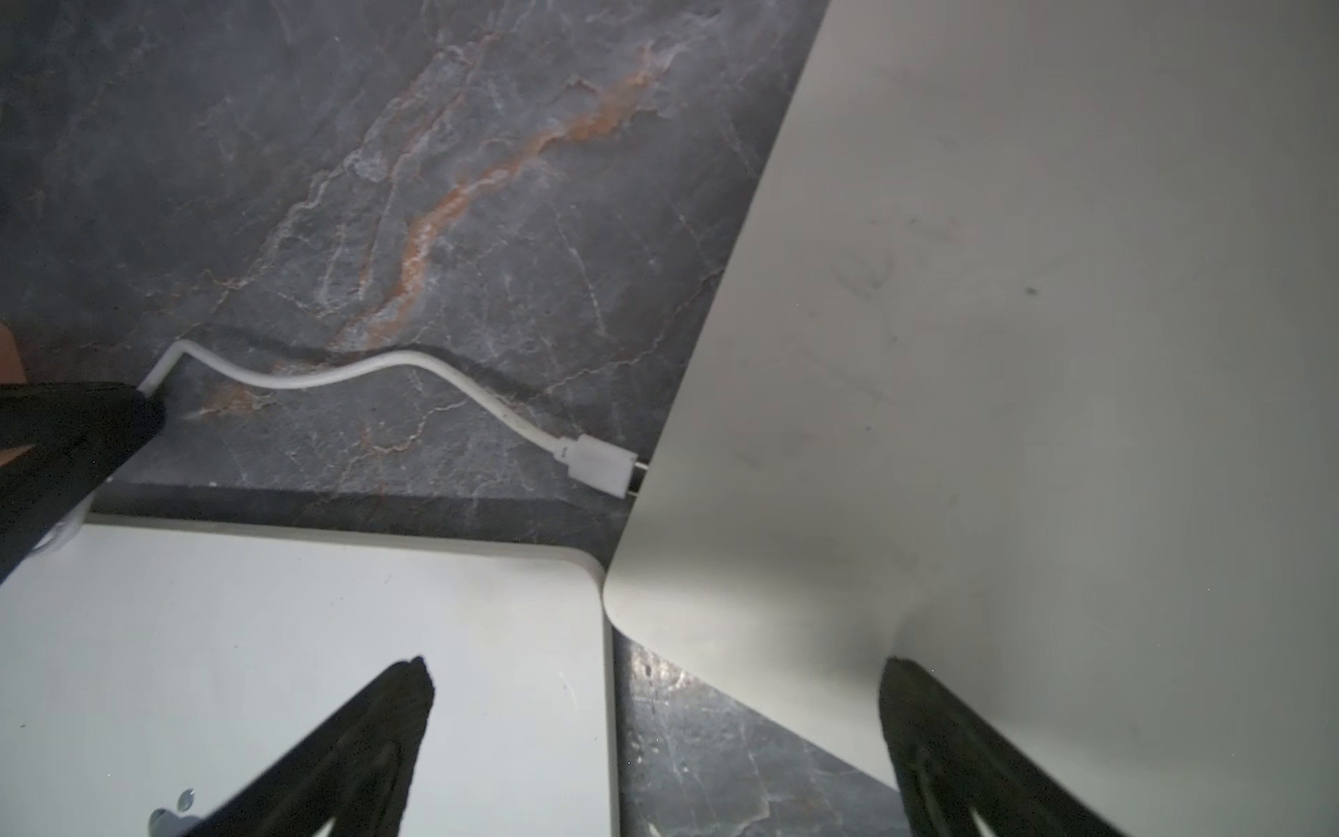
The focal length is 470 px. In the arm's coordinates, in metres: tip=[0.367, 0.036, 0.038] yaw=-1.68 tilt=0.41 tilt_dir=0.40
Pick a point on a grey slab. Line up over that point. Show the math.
Grey slab: at (1015, 361)
Going straight down, the gripper lands at: (674, 638)
Error right in the image ≈ 0.066 m
Error up in the image ≈ 0.062 m
Image right, in the arm's axes = (cos(yaw), sin(yaw)) = (cos(-1.68), sin(-1.68)) = (-0.109, -0.994)
Image up, in the arm's axes = (-sin(yaw), cos(yaw)) = (0.994, -0.109)
Move = error right × image right + error up × image up = 0.066 × (-0.109, -0.994) + 0.062 × (0.994, -0.109) = (0.054, -0.072) m
Goal = tip + move = (0.367, 0.036) + (0.054, -0.072) = (0.421, -0.036) m
Length of the move = √(0.054² + (-0.072)²) = 0.090 m
Lined up before the move (within 0.02 m)? 0.090 ≥ 0.02, so no
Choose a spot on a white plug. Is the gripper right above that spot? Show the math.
White plug: at (598, 464)
Going straight down, the gripper lands at: (674, 638)
Error right in the image ≈ -0.020 m
Error up in the image ≈ 0.038 m
Image right, in the arm's axes = (cos(yaw), sin(yaw)) = (cos(-1.68), sin(-1.68)) = (-0.109, -0.994)
Image up, in the arm's axes = (-sin(yaw), cos(yaw)) = (0.994, -0.109)
Move = error right × image right + error up × image up = -0.020 × (-0.109, -0.994) + 0.038 × (0.994, -0.109) = (0.040, 0.016) m
Goal = tip + move = (0.367, 0.036) + (0.040, 0.016) = (0.407, 0.052) m
Length of the move = √(0.040² + 0.016²) = 0.043 m
Lined up (within 0.02 m)? 0.043 ≥ 0.02, so no
